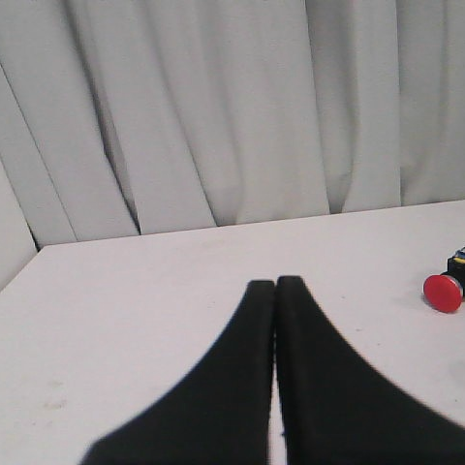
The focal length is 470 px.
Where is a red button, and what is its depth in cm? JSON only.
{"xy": [443, 290], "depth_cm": 47.3}
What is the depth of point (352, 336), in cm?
47.0
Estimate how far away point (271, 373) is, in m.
0.09
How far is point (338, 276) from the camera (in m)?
0.57
